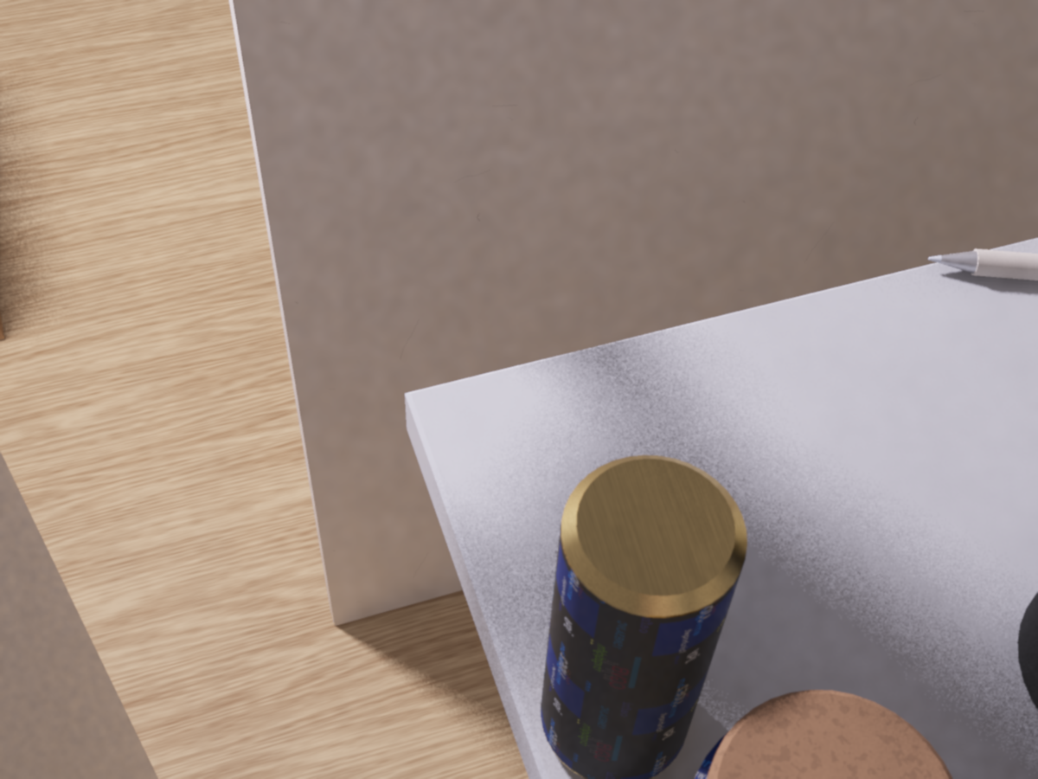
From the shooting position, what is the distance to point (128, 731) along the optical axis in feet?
2.373

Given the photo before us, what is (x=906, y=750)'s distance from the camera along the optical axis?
1.198ft

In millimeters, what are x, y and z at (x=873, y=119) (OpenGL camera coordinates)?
(285, 217, -1091)

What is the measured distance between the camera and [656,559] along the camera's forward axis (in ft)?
1.230

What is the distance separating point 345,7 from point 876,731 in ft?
2.006

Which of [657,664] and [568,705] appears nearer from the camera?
[657,664]

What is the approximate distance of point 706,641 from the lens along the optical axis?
1.296ft

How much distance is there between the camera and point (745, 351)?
593 millimetres

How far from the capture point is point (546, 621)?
1.677ft

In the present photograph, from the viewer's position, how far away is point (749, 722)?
368 mm

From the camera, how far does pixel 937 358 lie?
0.594m

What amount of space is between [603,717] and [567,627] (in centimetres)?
4.3

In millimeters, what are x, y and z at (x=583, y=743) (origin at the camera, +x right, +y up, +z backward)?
(21, -117, -449)

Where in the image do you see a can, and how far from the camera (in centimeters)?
(637, 613), 36.9 centimeters

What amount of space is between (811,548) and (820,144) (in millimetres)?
630

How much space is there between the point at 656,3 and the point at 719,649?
0.548 m

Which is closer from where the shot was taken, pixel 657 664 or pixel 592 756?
pixel 657 664

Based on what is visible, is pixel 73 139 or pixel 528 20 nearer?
pixel 528 20
